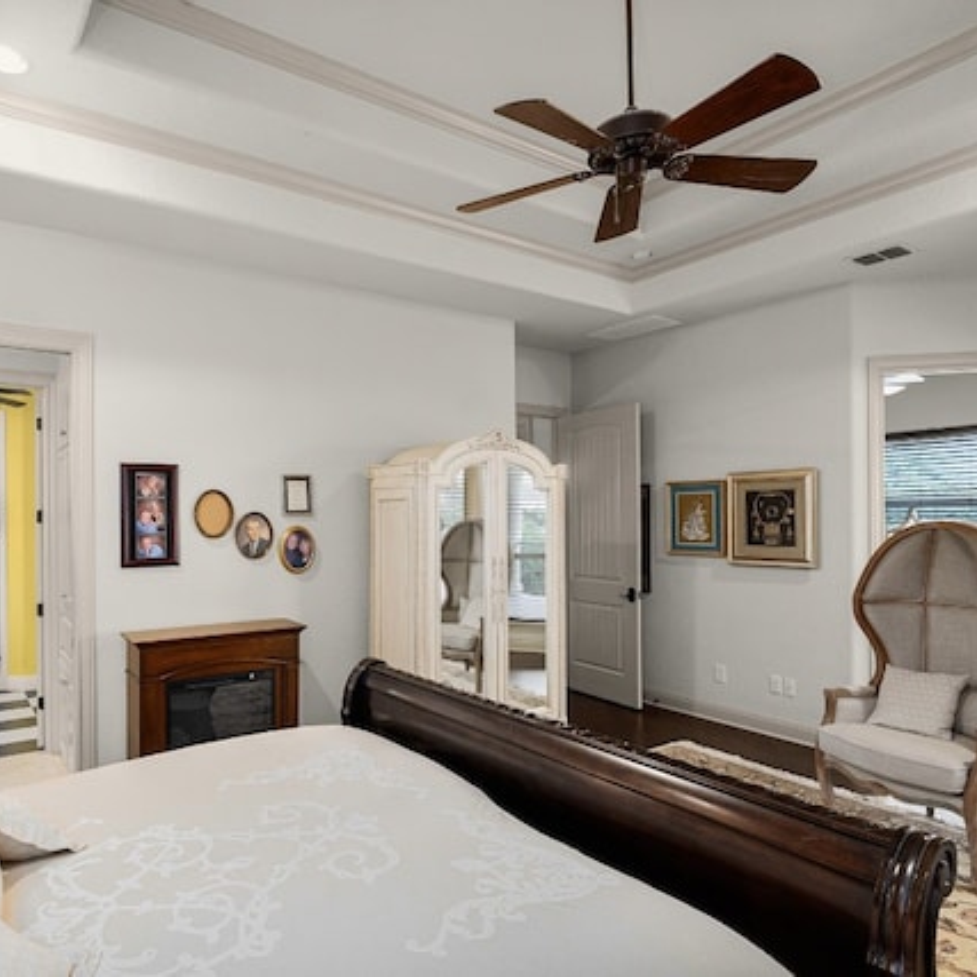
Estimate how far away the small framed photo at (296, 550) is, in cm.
397.6
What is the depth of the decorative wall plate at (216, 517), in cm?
373.4
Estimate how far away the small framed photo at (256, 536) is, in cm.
384.4
